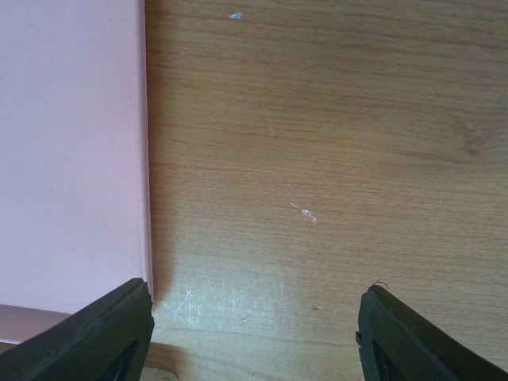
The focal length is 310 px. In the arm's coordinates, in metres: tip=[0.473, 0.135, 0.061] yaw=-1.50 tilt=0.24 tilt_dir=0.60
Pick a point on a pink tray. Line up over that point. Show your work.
Pink tray: at (75, 205)
Going straight down, the gripper lands at: (271, 240)
Error right in the image: about -0.093 m
Error up in the image: about 0.013 m
Image right, in the arm's axes = (cos(yaw), sin(yaw)) = (cos(-1.50), sin(-1.50)) = (0.071, -0.997)
Image up, in the arm's axes = (-sin(yaw), cos(yaw)) = (0.997, 0.071)
Move = error right * image right + error up * image up = -0.093 * (0.071, -0.997) + 0.013 * (0.997, 0.071) = (0.006, 0.094) m
Target = tip + move = (0.473, 0.135) + (0.006, 0.094) = (0.479, 0.229) m
Distance to move = sqrt(0.006^2 + 0.094^2) = 0.094 m
Lined up already (within 0.02 m)? 0.094 >= 0.02, so no
